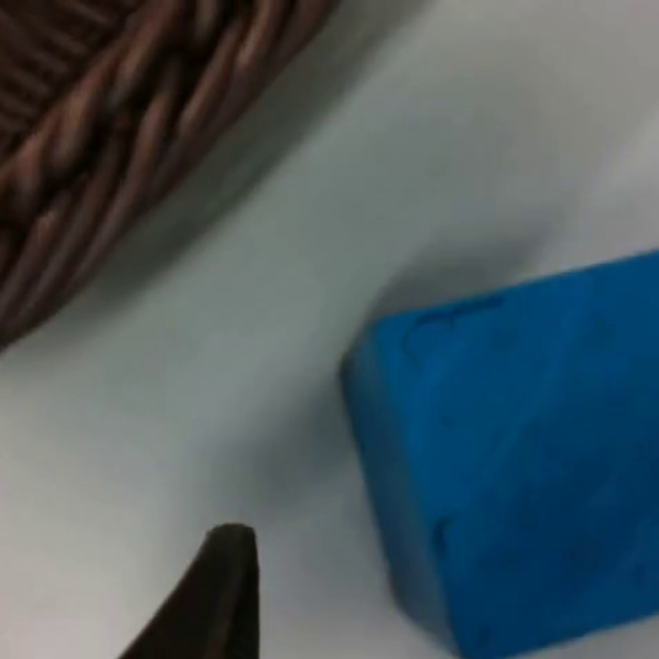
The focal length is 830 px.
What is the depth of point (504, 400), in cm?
11.9
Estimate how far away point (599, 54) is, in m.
0.183
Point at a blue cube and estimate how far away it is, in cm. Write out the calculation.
Location: (559, 440)
Opposite edges: (511, 287), (599, 629)
Span in pixels = sqrt((599 - 511)**2 + (629 - 287)**2) = 353 px
Actual span ~ 4.9 cm
Depth = focal length * actual span / span in pixels = 830 * 4.9 / 353 = 11.5 cm
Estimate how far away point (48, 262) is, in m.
0.106
